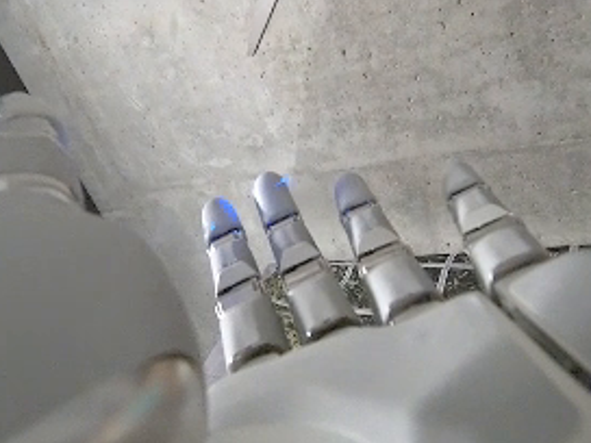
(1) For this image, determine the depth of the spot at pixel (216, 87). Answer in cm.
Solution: 105.4 centimetres
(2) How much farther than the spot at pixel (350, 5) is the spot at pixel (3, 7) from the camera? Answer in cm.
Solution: 34.7 centimetres
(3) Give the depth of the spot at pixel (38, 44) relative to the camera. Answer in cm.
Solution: 120.0 centimetres
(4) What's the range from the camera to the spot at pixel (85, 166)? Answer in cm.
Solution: 140.6 centimetres
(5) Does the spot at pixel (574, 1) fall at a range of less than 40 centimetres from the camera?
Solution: no
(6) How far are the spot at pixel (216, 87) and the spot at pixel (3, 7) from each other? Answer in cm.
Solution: 62.2 centimetres
